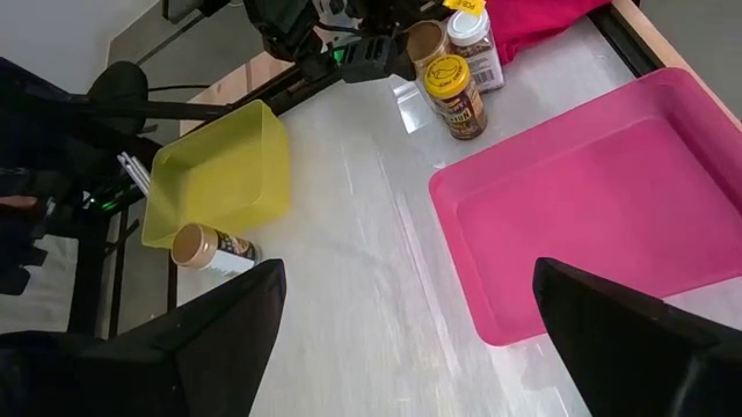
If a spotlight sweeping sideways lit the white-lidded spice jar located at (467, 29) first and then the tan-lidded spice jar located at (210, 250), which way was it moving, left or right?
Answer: left
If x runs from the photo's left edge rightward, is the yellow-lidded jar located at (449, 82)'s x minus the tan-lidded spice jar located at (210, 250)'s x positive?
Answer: yes
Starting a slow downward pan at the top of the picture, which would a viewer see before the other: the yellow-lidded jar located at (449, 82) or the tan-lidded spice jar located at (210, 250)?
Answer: the yellow-lidded jar
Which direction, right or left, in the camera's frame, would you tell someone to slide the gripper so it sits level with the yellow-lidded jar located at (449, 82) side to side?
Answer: right
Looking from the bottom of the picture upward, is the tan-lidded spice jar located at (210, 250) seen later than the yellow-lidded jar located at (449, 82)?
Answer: no
